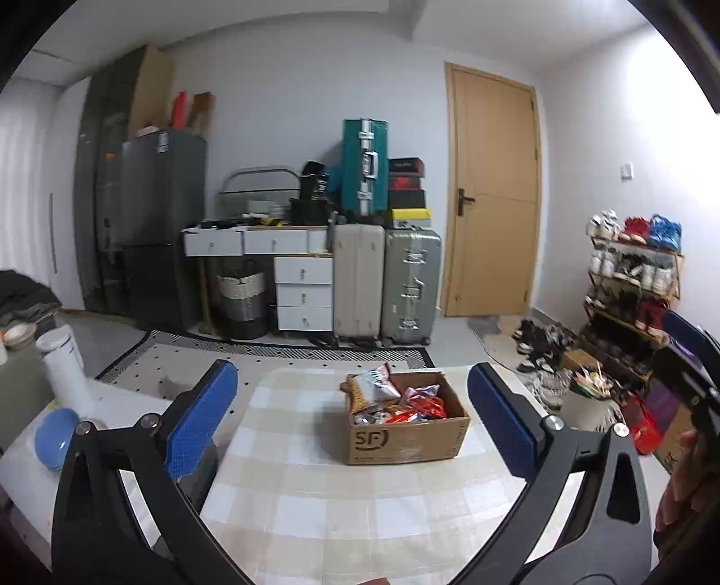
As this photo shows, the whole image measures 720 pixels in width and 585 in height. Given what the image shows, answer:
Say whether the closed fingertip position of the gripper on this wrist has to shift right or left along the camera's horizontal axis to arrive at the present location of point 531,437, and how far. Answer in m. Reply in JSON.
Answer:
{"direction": "right", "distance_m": 0.053}

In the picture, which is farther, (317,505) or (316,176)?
(316,176)

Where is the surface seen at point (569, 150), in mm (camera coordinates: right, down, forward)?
(2166, -1332, 1865)

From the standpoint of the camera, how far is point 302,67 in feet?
6.255

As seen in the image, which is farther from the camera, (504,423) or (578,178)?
(578,178)

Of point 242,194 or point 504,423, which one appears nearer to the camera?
point 504,423

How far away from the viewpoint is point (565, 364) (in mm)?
1357

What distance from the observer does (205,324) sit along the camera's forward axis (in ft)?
6.767

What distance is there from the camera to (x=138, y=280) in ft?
5.630

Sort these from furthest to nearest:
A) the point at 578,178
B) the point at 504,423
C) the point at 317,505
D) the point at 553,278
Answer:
the point at 553,278 > the point at 578,178 > the point at 317,505 > the point at 504,423

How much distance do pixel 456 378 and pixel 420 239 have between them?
1285 mm

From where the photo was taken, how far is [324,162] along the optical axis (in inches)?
85.12

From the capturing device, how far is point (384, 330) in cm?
201.1

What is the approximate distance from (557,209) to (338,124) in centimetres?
233.1

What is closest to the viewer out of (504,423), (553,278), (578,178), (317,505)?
(504,423)

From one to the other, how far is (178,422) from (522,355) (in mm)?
2251

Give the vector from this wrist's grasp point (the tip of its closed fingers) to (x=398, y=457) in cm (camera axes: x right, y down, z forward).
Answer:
(8.7, 28.7, 30.6)

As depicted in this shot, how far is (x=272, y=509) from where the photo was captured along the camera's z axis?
0.330 m

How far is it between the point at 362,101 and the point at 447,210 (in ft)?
4.068

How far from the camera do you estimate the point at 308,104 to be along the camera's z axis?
2016mm

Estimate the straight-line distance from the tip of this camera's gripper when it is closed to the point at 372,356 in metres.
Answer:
1.784

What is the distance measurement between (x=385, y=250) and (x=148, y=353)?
1.908m

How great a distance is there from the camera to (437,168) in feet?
7.310

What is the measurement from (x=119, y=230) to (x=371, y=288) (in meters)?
2.081

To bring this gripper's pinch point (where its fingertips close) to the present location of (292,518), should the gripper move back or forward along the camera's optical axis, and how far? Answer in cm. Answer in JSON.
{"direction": "forward", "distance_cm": 18.9}

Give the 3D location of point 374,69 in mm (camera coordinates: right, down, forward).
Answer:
(208, -1946, 1948)

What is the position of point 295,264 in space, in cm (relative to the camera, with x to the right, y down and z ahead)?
(-38.2, -13.4, 185.8)
